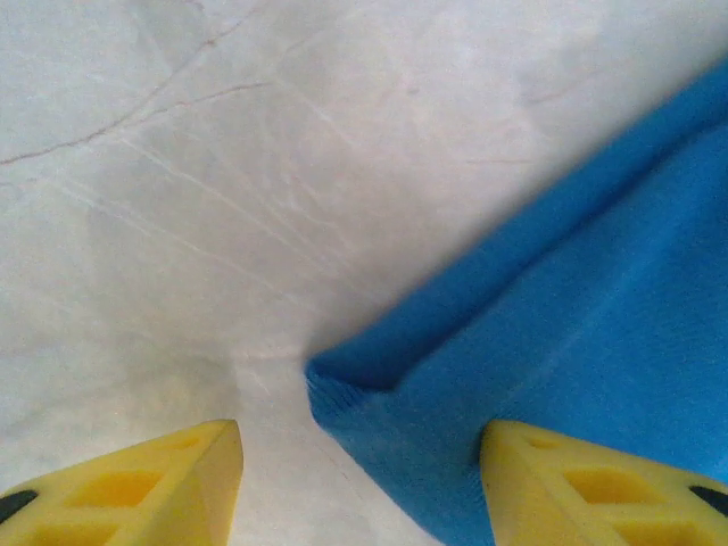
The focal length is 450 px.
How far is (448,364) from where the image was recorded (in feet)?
0.298

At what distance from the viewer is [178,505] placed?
0.207 ft

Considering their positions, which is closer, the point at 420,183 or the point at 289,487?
the point at 420,183

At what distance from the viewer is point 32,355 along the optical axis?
0.081m

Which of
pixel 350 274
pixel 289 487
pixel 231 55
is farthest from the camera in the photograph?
pixel 289 487

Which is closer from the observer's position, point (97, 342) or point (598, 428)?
point (97, 342)

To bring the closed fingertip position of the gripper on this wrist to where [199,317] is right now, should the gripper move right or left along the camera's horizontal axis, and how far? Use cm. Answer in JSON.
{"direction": "left", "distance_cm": 3.1}

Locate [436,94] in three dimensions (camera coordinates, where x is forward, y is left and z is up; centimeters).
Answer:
(7.6, -1.3, 3.1)

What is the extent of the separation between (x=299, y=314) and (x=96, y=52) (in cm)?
5.4

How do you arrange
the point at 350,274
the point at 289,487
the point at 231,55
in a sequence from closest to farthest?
the point at 231,55, the point at 350,274, the point at 289,487

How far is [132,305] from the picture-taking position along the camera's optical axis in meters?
0.081

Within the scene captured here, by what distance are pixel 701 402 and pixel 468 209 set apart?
76 millimetres

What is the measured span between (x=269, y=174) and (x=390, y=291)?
1.34 inches

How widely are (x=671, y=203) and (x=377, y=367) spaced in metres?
0.067

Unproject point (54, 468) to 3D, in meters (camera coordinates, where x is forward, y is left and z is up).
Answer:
(0.093, 0.064, -0.041)

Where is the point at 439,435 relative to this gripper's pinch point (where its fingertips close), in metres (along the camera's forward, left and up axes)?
(0.001, -0.016, 0.001)

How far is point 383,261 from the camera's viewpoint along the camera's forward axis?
89 millimetres

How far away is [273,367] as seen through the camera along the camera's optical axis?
94 mm

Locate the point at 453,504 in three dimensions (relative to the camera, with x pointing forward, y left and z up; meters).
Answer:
(0.102, -0.022, -0.053)

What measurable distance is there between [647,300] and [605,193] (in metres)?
0.027

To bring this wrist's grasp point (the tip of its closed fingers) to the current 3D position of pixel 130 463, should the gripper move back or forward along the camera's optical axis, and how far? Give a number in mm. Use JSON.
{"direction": "back", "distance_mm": 21}

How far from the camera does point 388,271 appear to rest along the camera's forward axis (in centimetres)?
9.0

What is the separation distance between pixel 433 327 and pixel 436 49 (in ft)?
0.172

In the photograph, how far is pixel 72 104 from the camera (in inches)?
2.55

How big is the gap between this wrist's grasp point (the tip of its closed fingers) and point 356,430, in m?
0.003

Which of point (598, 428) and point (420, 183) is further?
point (598, 428)

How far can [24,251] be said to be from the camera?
0.238ft
